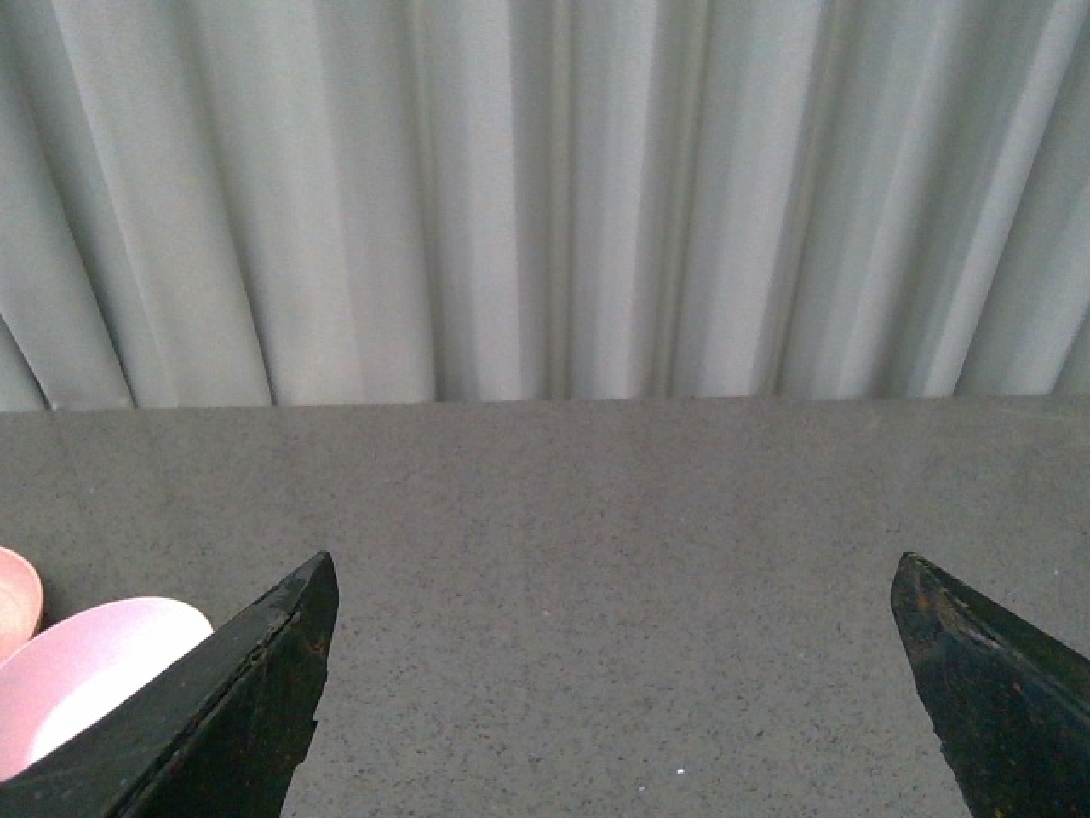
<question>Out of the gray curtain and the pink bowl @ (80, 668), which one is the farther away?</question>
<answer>The gray curtain</answer>
